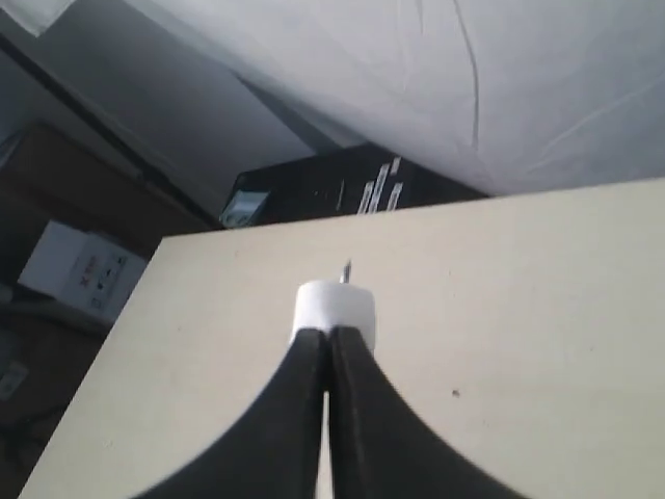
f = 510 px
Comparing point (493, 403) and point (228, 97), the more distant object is point (228, 97).
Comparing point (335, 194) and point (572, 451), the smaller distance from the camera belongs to point (572, 451).
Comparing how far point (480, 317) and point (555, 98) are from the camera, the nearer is point (480, 317).
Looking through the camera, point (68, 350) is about 167.4 cm away.
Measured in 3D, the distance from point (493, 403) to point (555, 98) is 32.2 cm.
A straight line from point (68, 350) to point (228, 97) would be 110.2 cm long.
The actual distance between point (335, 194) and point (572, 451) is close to 70.2 cm.
